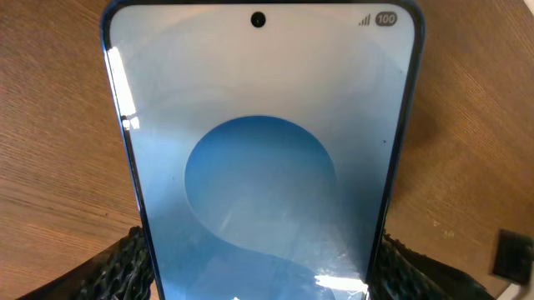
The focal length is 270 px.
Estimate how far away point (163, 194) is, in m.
0.08
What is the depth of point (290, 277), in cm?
9.3
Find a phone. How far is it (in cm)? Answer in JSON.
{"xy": [262, 87], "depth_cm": 6.9}
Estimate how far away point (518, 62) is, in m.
0.31
